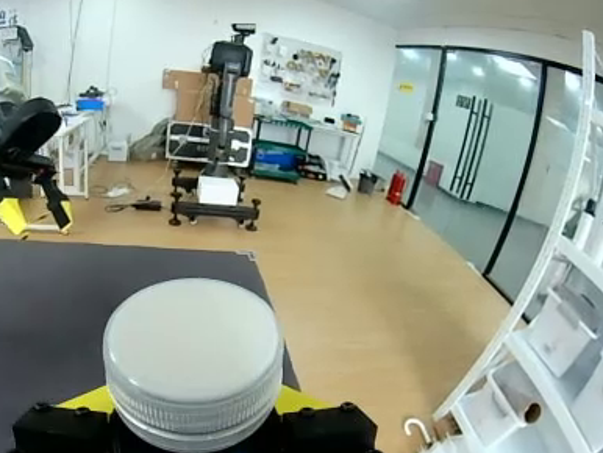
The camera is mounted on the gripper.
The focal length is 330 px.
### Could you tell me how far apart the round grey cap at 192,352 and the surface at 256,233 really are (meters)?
2.5 m.

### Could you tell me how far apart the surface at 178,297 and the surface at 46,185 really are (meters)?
0.4 m.

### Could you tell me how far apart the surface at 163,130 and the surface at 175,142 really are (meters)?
0.5 m.

